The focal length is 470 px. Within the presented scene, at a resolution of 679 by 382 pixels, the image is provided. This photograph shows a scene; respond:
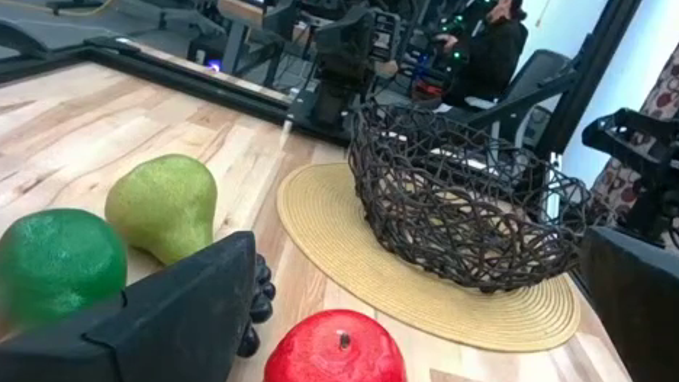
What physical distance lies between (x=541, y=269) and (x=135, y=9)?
4381 millimetres

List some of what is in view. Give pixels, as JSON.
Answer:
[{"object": "person", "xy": [488, 34]}]

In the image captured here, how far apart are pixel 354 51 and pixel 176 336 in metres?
0.510

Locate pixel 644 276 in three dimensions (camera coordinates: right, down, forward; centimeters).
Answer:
(5.5, 1.5, 8.1)

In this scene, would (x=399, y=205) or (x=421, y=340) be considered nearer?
(x=421, y=340)

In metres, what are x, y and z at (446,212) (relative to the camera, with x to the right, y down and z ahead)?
(0.104, 0.021, 0.452)

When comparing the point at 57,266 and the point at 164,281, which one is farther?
the point at 57,266

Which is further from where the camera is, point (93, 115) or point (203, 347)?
point (93, 115)

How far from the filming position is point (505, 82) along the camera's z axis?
251.1 centimetres

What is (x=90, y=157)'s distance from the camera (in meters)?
0.475

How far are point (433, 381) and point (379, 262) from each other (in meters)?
0.146

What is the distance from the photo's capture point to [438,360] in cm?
37.1

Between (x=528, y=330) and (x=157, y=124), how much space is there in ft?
1.602

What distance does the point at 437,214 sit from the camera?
0.452m

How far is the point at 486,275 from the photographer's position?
472 mm

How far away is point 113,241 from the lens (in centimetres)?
29.4

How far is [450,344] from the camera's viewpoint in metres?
0.392

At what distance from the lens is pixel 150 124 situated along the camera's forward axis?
1.938 feet
